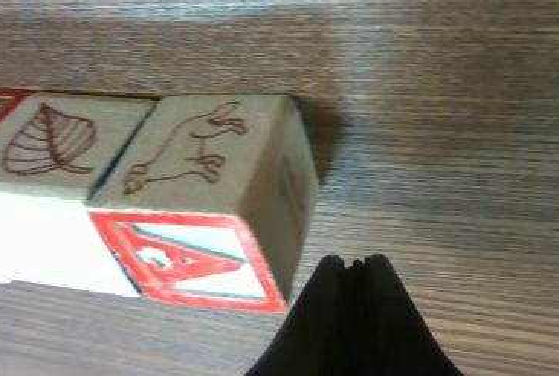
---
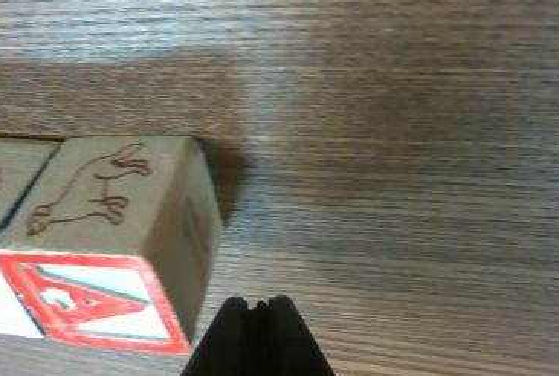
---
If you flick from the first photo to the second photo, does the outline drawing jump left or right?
left
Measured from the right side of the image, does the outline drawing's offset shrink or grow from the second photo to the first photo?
shrink
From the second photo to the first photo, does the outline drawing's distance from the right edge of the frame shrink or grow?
shrink
